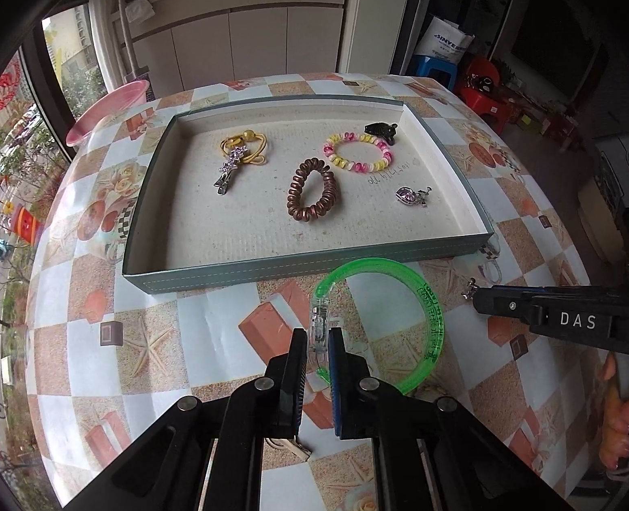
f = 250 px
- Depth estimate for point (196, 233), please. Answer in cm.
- about 19.1 centimetres
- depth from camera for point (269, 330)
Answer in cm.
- about 16.2 centimetres
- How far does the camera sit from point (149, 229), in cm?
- about 17.7 centimetres
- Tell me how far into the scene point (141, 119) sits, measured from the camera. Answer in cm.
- about 28.2 centimetres
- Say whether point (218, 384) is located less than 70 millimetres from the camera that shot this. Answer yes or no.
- no
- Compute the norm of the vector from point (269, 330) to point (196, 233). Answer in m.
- about 0.101 metres
